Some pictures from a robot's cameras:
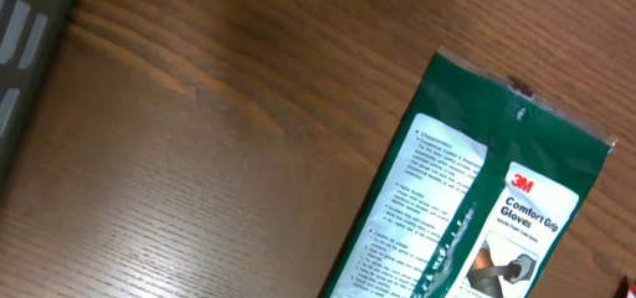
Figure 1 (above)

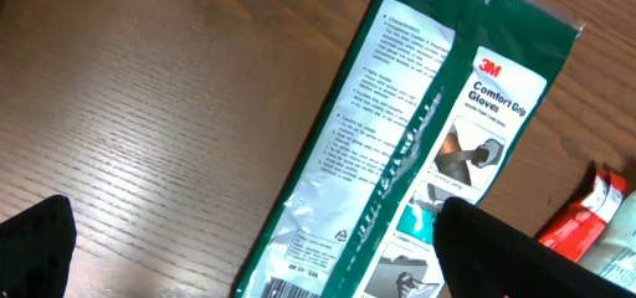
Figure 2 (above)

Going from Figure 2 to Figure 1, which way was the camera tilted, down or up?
Up

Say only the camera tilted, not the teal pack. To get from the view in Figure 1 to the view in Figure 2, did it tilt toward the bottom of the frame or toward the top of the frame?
Toward the bottom of the frame

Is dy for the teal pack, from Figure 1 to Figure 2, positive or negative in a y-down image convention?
Negative

